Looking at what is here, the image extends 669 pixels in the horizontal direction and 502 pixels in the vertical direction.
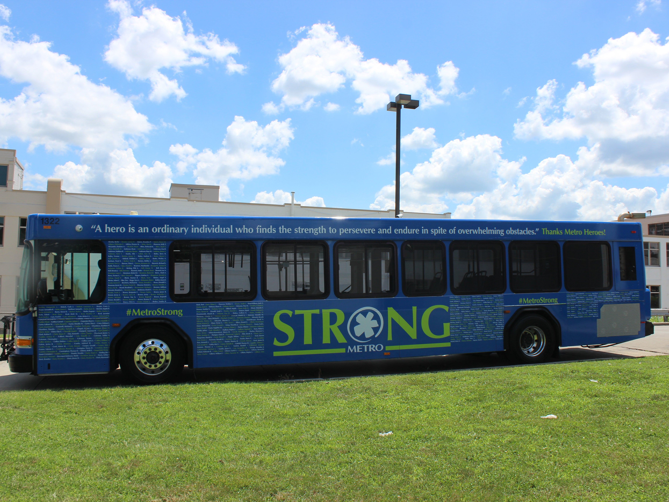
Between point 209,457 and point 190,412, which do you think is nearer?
point 209,457

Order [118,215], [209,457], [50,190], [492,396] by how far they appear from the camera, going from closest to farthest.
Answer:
1. [209,457]
2. [492,396]
3. [118,215]
4. [50,190]

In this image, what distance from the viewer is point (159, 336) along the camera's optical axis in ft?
27.8

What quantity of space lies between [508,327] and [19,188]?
3178cm

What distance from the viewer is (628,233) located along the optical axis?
11.2 metres

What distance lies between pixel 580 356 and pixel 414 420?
7628 millimetres

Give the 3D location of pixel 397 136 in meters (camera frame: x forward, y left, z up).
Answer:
(13.61, -1.70, 3.08)

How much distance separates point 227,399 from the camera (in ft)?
21.3

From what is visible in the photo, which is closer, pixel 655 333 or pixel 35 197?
pixel 655 333

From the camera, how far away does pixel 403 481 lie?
3824 mm

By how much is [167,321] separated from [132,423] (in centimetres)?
317

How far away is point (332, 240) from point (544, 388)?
4.31m

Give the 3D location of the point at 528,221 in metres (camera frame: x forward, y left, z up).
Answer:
(10.62, -4.07, 0.61)

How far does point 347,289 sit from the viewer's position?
9316mm

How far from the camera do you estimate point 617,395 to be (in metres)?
6.43

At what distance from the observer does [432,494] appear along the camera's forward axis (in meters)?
3.63

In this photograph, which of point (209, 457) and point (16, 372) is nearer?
point (209, 457)

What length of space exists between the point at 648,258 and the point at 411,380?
52314mm

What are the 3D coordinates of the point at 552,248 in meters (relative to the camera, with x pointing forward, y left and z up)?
(10.68, -4.59, 0.06)

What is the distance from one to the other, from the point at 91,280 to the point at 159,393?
8.60ft

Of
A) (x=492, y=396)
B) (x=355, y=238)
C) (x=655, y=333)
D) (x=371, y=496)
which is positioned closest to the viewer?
(x=371, y=496)

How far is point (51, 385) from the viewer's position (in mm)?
8344

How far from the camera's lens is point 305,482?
3.84 meters
